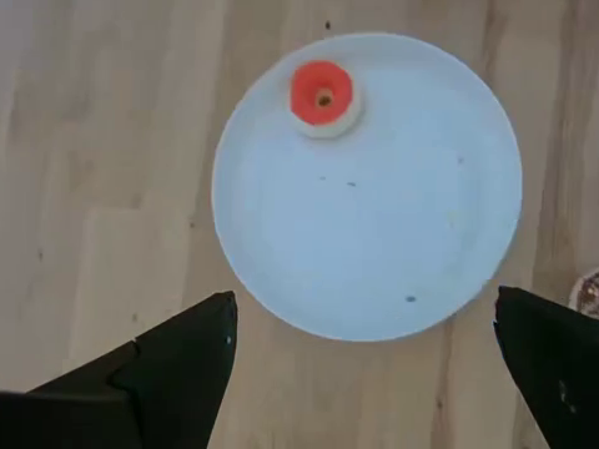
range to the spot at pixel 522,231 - 26 cm.
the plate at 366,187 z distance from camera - 28 cm.
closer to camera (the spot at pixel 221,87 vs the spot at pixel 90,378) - The spot at pixel 90,378.
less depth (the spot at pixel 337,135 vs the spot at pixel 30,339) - The spot at pixel 337,135.
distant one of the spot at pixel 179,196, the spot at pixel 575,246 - The spot at pixel 179,196.
